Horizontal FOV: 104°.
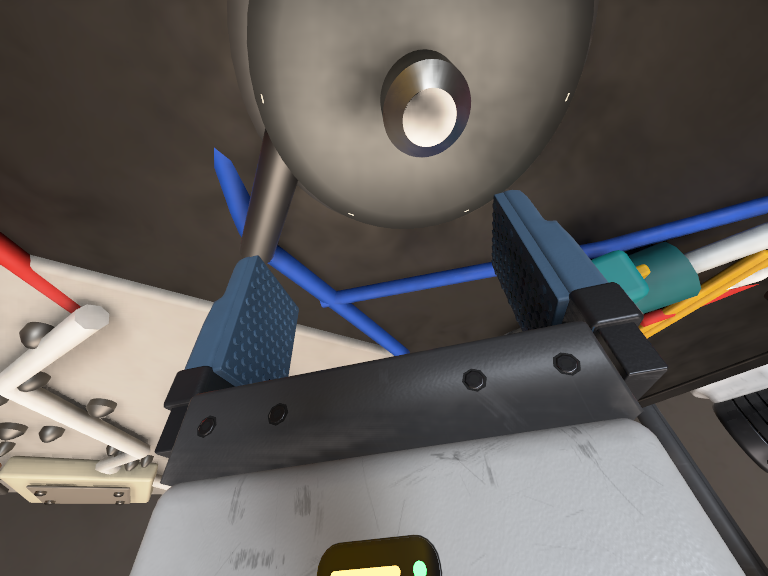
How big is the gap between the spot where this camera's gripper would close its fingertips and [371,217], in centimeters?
9.9

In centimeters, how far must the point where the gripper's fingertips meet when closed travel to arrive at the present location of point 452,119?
7.9

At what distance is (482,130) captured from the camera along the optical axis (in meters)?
0.179

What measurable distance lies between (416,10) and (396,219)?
11.4 cm

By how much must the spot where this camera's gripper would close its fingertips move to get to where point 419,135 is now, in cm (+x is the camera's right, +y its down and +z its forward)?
(1.9, -6.4, 1.9)

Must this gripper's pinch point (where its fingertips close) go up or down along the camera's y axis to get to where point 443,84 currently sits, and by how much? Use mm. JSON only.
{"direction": "up", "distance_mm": 80}

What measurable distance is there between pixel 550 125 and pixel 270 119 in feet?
0.544

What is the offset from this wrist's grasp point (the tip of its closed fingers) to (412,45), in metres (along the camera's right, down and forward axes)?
(0.015, -0.107, 0.016)

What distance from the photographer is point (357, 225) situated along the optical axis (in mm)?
269

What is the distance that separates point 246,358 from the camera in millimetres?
100

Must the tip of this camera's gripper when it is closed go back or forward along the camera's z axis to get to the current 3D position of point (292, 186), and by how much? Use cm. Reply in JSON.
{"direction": "forward", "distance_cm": 8.0}

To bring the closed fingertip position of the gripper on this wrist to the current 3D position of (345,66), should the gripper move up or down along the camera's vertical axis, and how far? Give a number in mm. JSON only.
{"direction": "up", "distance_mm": 100}

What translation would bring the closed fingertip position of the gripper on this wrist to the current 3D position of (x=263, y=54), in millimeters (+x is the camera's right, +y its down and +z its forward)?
(-58, -103, 17)

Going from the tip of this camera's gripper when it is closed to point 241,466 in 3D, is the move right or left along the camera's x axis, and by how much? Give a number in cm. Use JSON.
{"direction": "left", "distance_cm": 2.8}

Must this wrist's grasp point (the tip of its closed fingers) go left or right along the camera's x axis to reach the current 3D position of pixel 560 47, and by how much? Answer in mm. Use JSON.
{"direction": "right", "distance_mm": 90}

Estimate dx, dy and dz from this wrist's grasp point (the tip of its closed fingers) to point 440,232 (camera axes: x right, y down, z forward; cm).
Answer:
(5.4, -4.0, 15.1)

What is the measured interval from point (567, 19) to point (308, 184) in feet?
0.529

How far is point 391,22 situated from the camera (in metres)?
0.140

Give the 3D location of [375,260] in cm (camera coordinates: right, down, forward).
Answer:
(-0.9, -2.8, 30.2)

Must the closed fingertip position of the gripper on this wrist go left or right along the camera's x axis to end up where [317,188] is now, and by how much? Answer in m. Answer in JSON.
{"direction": "left", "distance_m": 0.044}
